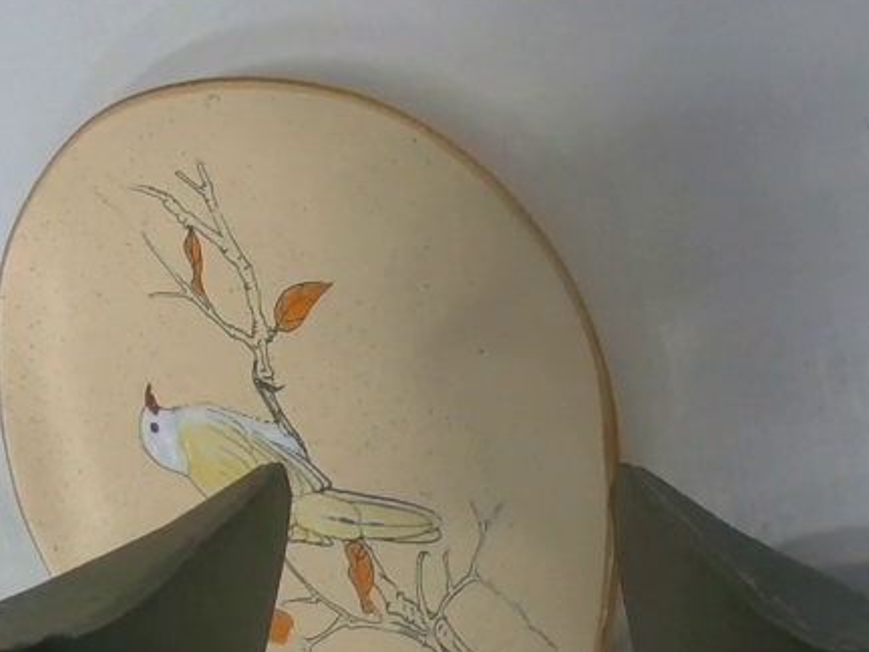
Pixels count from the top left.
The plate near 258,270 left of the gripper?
yes
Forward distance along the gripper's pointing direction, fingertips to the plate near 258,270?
around 85 millimeters
